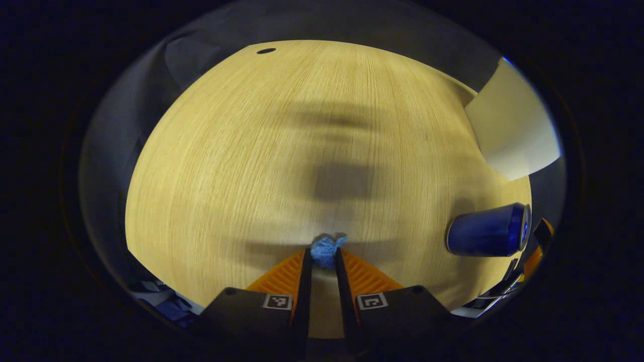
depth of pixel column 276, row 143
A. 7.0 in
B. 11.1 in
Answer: A
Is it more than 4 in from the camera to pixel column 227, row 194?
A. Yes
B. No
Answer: A
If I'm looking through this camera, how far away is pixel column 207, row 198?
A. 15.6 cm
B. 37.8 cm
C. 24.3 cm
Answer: A
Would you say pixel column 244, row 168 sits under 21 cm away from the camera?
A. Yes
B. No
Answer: A
